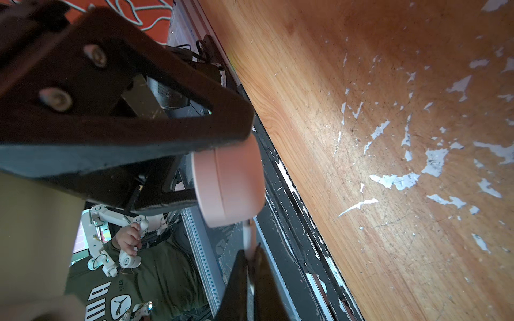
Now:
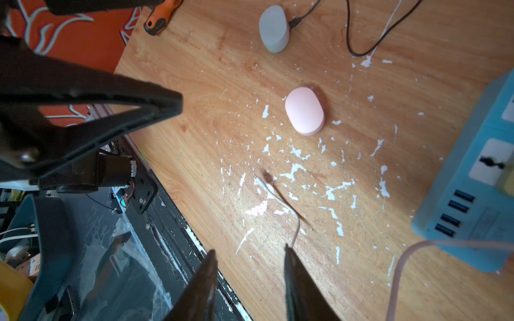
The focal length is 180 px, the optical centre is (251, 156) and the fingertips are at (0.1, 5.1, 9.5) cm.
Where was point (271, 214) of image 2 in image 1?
[420, 195]
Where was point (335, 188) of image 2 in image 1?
out of view
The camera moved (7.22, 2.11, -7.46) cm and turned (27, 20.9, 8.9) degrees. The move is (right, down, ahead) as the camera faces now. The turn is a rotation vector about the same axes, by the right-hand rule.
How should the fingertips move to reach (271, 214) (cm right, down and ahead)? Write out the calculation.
Match in image 1: (420, 195)
Lens distortion: small
Without the rotation = (420, 195) rotated by (-27, -20.9, -8.9) degrees = (352, 255)
Shift in x = 352 - 271 = 81 px
Pixels from centre = 352 - 251 = 101 px
Depth = (focal length * move right - pixels from centre * move ahead) / shift = (180 * 7.22 - 101 * (-7.46)) / 81 = (1299.6 - (-753.46)) / 81 = 2053.06 / 81 = 25.3 cm
Right of the camera ≈ 2.8 cm
Down from the camera ≈ 7.6 cm
From the fingertips = (right, down, depth) - fingertips = (2.8, 7.6, 25.3) - (0.1, 5.1, 9.5) = (2.7, 2.5, 15.8) cm
If I closed now, would that point be between the fingertips? no
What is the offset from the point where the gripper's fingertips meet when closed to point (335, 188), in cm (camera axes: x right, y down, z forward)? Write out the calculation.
Match in image 1: out of view, so can't triangulate
Estimated depth ≈ 22.3 cm
Right of the camera ≈ 10.4 cm
Down from the camera ≈ 3.7 cm
From the fingertips = (right, down, depth) - fingertips = (10.4, 3.7, 22.3) - (0.1, 5.1, 9.5) = (10.3, -1.4, 12.8) cm
If I closed now, would that point be between the fingertips? no
